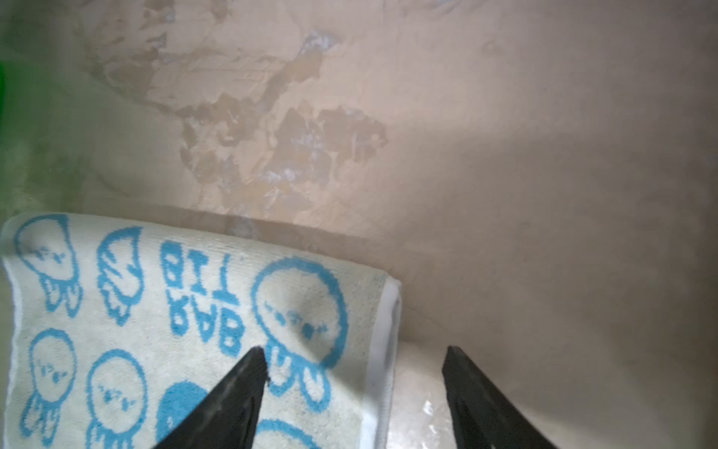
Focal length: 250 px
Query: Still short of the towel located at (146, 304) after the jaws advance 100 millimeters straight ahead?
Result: No.
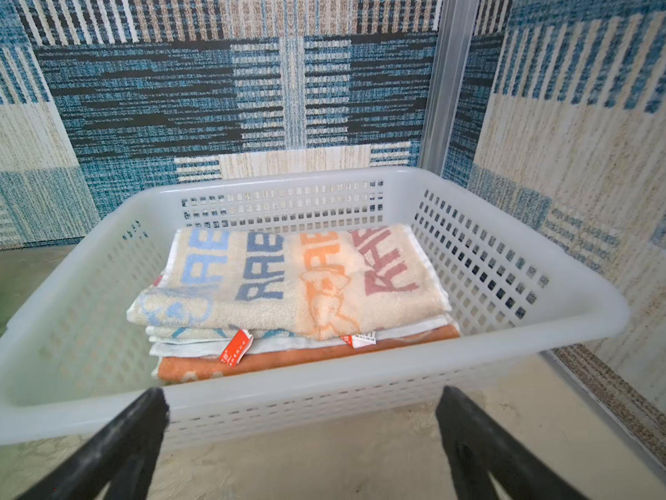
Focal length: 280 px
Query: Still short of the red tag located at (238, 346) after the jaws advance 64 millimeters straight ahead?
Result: Yes.
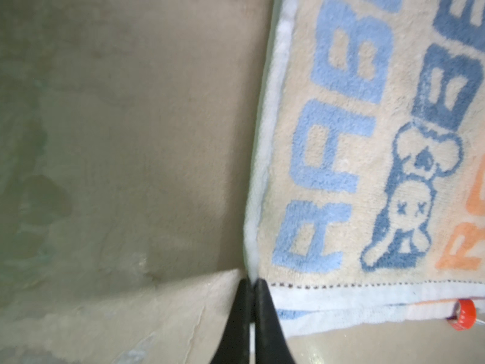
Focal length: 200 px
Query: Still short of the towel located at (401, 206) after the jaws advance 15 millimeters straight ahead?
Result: Yes.
